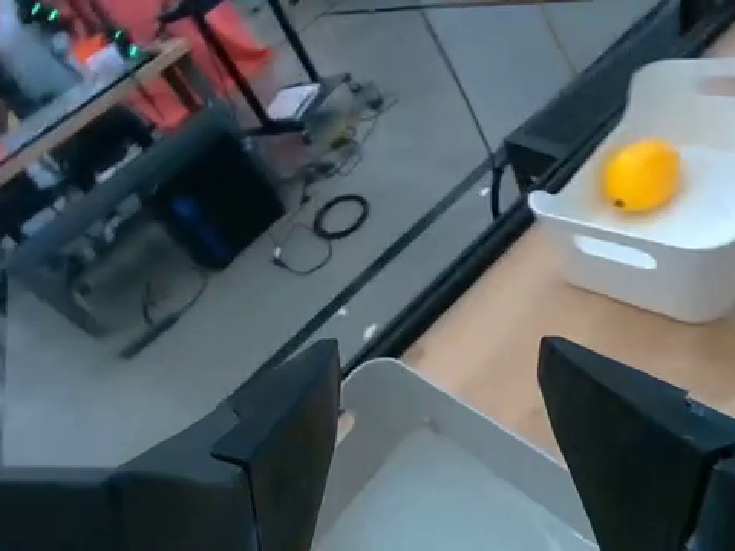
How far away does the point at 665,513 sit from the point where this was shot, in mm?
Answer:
62 mm
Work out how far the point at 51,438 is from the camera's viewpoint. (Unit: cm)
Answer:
207 cm
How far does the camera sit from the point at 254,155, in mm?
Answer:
2380 mm
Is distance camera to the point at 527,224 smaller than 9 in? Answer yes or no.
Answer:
No
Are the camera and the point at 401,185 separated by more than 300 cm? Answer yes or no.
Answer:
No
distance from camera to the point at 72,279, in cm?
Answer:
255 cm
